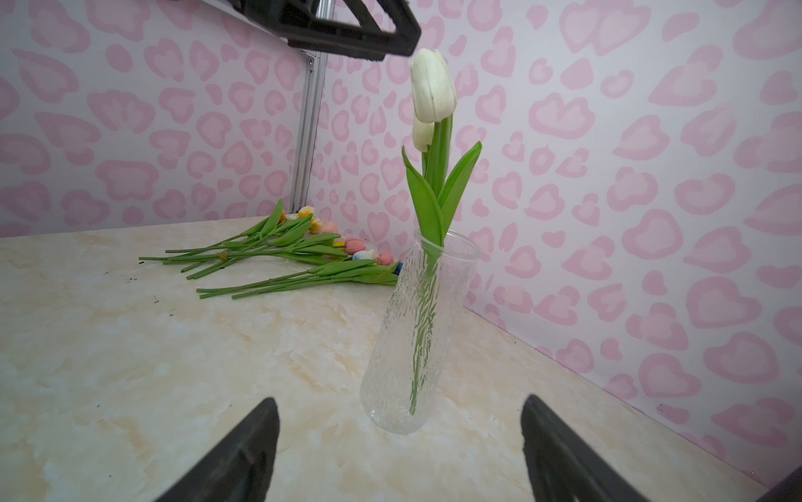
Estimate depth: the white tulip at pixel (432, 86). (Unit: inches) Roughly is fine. 8 in
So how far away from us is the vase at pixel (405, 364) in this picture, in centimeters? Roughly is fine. 28 cm
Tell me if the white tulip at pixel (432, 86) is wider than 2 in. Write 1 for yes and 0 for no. 0
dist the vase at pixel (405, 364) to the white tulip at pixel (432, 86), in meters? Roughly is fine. 0.23 m
